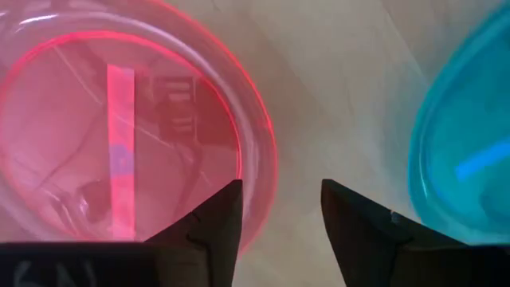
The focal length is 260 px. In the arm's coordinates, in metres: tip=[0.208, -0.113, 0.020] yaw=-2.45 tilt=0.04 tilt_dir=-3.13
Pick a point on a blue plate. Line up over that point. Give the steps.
Blue plate: at (459, 155)
Spot straight below the gripper: (275, 167)
Error right in the picture ≈ 0.088 m
Error up in the picture ≈ 0.008 m
Picture right, in the arm's axes = (cos(yaw), sin(yaw)) = (cos(-2.45), sin(-2.45)) = (-0.770, -0.638)
Picture up, in the arm's axes = (-sin(yaw), cos(yaw)) = (0.638, -0.770)
Move = error right × picture right + error up × picture up = 0.088 × (-0.770, -0.638) + 0.008 × (0.638, -0.770) = (-0.063, -0.062) m
Goal = tip + move = (0.208, -0.113) + (-0.063, -0.062) = (0.145, -0.175) m
Distance to move = √((-0.063)² + (-0.062)²) = 0.088 m
Already lined up (within 0.02 m)? 0.088 ≥ 0.02, so no
